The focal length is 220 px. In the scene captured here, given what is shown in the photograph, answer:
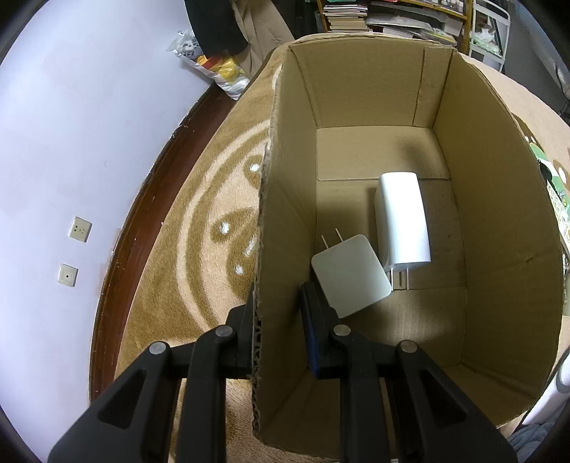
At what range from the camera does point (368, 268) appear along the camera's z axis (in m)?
0.137

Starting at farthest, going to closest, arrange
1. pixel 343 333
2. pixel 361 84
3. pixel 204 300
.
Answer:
pixel 204 300, pixel 361 84, pixel 343 333

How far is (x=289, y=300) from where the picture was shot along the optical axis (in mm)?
102

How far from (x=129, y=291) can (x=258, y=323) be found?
106.0 centimetres

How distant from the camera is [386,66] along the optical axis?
0.126 m

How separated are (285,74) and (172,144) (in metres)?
1.004

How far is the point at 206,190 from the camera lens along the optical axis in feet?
0.832

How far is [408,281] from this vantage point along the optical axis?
0.488 feet

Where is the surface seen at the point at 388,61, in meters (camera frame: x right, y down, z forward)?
(0.085, -0.137, 0.120)

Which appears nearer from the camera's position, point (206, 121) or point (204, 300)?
point (204, 300)

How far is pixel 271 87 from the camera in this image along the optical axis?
29.4 cm

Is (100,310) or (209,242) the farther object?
(100,310)

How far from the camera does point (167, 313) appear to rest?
21.4 centimetres

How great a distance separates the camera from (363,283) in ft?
0.445

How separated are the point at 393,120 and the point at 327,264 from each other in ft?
0.548

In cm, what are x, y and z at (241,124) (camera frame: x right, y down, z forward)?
(-5.7, -15.0, 27.7)

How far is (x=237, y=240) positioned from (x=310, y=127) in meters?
0.130

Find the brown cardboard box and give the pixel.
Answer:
(499, 214)
